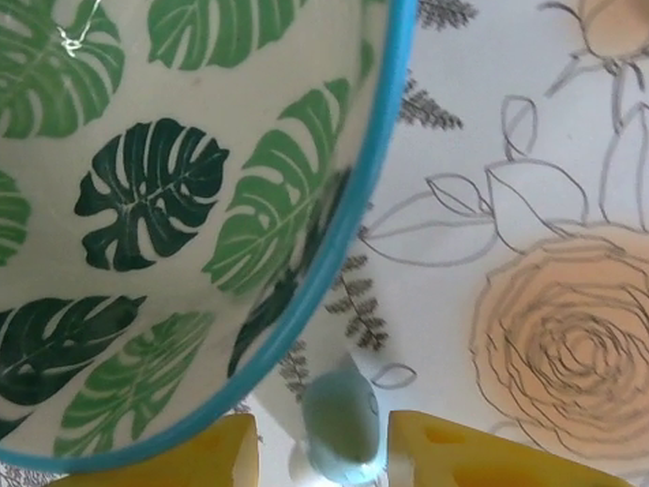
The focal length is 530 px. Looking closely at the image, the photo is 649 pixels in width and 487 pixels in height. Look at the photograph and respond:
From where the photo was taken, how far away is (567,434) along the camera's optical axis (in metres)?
0.093

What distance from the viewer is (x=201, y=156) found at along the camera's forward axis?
11.2 centimetres

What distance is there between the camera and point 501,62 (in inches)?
3.67

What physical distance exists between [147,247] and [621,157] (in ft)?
0.301

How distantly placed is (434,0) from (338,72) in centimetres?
2.2

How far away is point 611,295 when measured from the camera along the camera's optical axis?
8.8 cm

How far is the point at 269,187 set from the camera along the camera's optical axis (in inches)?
4.14

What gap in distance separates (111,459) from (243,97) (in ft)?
0.229

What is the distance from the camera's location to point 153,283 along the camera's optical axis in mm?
111

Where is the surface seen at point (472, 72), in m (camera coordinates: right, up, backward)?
(0.027, 0.031, -0.095)

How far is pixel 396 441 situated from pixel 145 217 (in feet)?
0.230

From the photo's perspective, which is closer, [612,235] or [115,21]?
[612,235]

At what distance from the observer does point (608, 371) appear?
8.9 centimetres

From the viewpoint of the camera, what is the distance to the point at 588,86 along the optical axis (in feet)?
0.286

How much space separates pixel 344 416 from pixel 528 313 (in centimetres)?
4.0

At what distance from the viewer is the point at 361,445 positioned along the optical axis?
101 millimetres

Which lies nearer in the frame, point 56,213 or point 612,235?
point 612,235

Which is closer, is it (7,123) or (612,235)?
(612,235)

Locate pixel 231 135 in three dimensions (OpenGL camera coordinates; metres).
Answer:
(-0.019, 0.022, -0.109)

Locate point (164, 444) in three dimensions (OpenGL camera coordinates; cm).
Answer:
(-2.1, -2.6, -6.8)

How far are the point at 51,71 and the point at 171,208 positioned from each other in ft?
0.133
